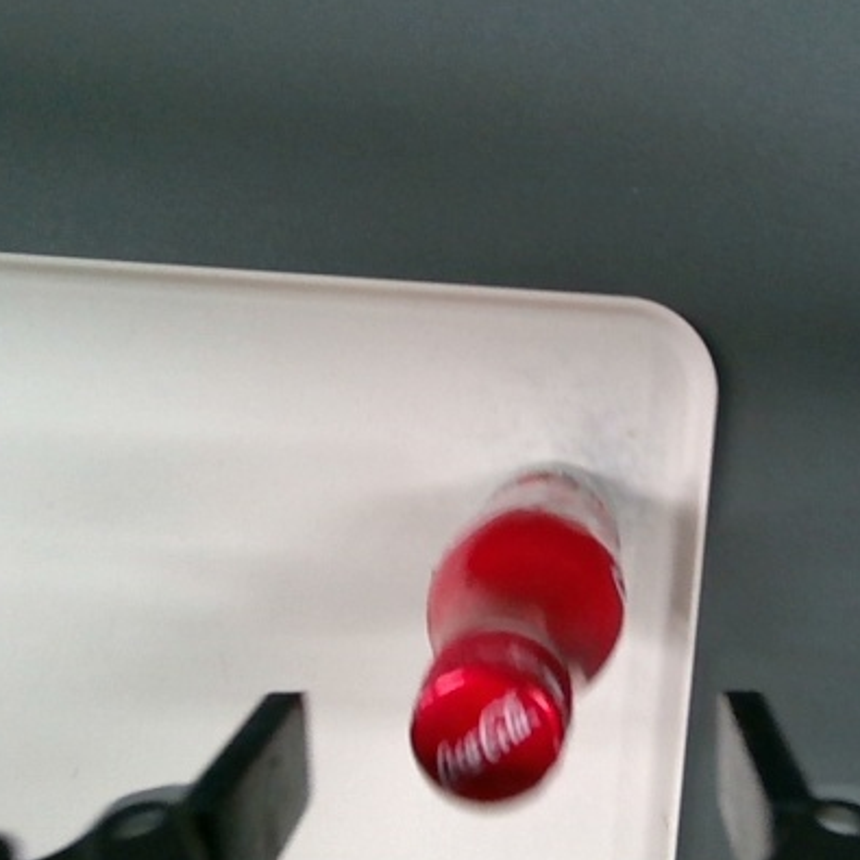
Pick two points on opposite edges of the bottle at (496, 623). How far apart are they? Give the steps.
True size ≈ 4.5 cm
Edges: (430, 589), (594, 675)
Apparent size = sqrt((594 - 430)^2 + (675 - 589)^2) = 185 px
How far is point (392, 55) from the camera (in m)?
0.312
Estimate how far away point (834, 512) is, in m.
0.323
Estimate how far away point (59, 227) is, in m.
0.319
